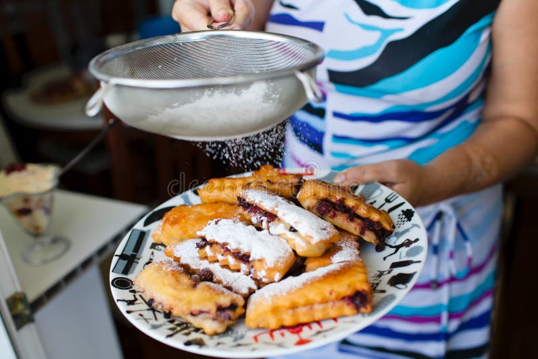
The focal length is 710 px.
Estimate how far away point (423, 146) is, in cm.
87.9
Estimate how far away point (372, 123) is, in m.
0.877
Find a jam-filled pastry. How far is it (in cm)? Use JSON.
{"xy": [312, 296], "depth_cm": 60.3}
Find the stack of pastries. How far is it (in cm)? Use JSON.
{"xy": [263, 254], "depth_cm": 63.5}
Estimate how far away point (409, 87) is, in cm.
83.9
